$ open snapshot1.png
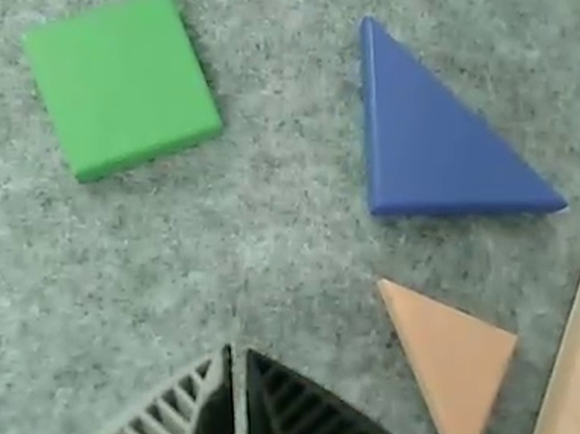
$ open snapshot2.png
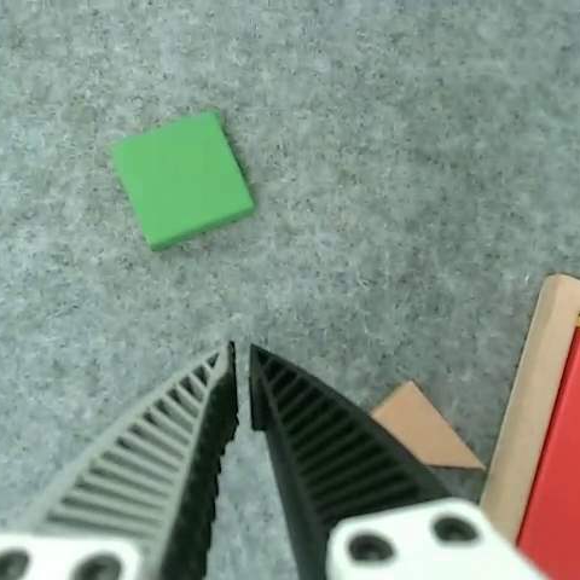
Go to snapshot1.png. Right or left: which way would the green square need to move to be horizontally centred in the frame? right
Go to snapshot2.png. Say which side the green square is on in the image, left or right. left
